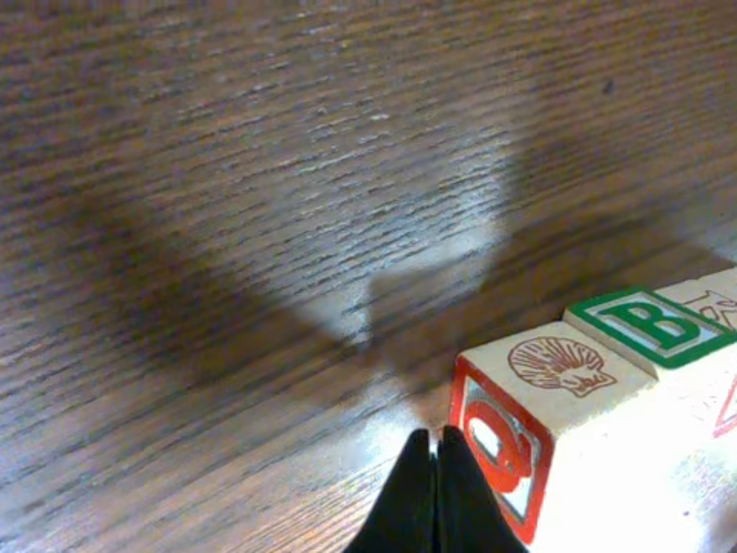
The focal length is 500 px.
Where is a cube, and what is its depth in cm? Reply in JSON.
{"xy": [542, 383], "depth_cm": 10.0}
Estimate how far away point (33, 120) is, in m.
0.055
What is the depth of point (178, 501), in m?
0.083
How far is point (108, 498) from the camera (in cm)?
7.6
